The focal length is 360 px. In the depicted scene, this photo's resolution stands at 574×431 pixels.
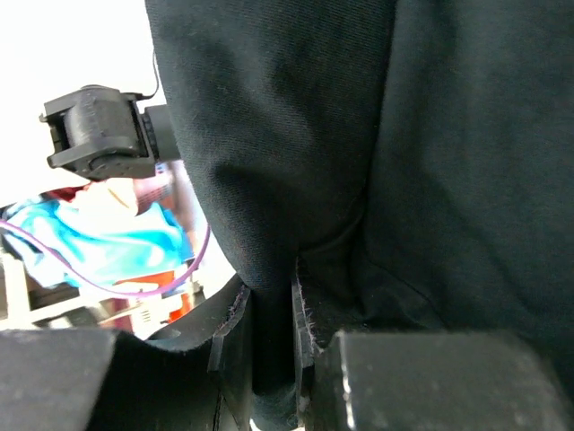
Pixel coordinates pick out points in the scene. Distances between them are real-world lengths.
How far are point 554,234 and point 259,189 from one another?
0.284ft

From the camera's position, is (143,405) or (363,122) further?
(363,122)

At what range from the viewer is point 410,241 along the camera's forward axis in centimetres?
14.1

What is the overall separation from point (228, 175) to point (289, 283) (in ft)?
0.136

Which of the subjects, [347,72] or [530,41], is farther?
[347,72]

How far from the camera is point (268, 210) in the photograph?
11.9cm

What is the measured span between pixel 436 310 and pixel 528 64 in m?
0.097

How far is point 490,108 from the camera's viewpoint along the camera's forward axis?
103mm

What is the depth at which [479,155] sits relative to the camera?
109mm

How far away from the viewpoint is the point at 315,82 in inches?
4.52

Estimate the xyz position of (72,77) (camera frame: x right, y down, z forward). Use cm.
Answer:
(-38.7, -25.1, 62.7)

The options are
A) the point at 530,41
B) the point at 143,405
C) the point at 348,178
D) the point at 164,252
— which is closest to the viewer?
the point at 143,405

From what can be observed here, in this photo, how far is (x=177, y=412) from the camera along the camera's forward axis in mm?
48

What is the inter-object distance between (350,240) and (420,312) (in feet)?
0.144

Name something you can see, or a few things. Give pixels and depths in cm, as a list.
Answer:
- t-shirt (430, 135): 12.0 cm

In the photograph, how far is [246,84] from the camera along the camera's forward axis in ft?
0.357

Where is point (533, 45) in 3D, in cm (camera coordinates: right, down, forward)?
(6.2, -4.3, 8.8)

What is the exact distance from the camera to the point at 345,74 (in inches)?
4.58
